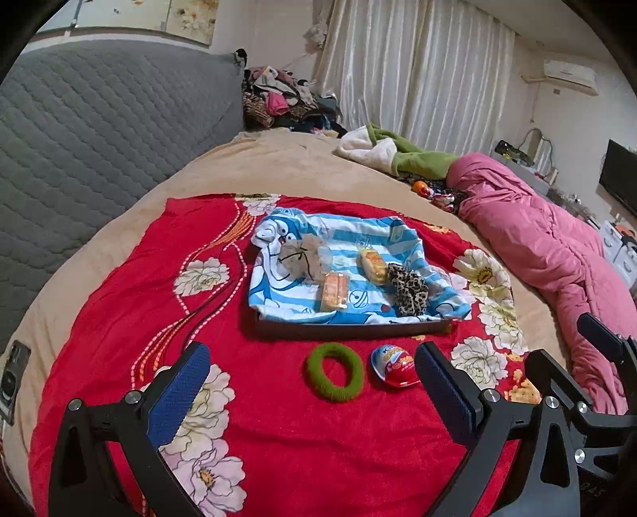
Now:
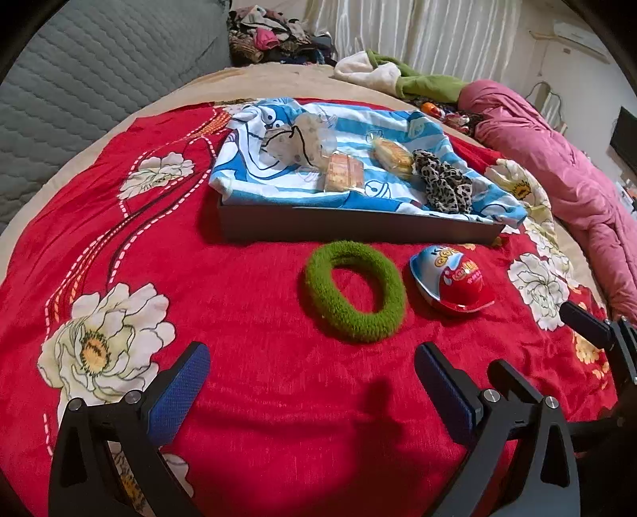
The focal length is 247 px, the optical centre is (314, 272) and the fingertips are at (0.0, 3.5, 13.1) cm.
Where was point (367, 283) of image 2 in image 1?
[343, 368]
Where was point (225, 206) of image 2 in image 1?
[260, 321]
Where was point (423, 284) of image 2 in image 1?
[376, 370]
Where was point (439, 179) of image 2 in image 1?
[404, 288]
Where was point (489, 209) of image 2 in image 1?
[441, 307]
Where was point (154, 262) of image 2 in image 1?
[216, 351]
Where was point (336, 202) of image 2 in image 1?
[327, 319]
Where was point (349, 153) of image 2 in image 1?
[341, 265]
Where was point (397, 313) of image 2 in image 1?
[358, 387]
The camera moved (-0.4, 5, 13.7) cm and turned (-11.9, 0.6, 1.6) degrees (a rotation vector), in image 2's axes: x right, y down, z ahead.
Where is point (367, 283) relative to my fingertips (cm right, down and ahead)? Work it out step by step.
Match in image 1: (343, 368)
Lens distortion: too large to triangulate
Depth by eye ≈ 18.2 cm
Right of the camera = (x - centre x) · depth / focal length = (367 - 314) · 18.2 / 247 = 3.9 cm
Down from the camera = (y - centre y) · depth / focal length = (283 - 272) · 18.2 / 247 = 0.8 cm
From the fingertips = (right, down, depth) - fingertips = (3.9, 0.8, 18.2) - (0.0, 3.5, 13.1) = (3.9, -2.7, 5.1) cm
If I closed now, would that point be between the fingertips? no
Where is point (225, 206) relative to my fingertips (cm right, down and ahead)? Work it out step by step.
Match in image 1: (260, 321)
Lens distortion: too large to triangulate
Depth by eye ≈ 17.1 cm
Right of the camera ≈ -6.7 cm
Down from the camera ≈ -4.9 cm
From the fingertips = (right, down, depth) - fingertips = (-6.7, -4.9, 17.1) - (0.0, 3.5, 13.1) = (-6.7, -8.4, 4.0) cm
If I closed now, would that point be between the fingertips? no
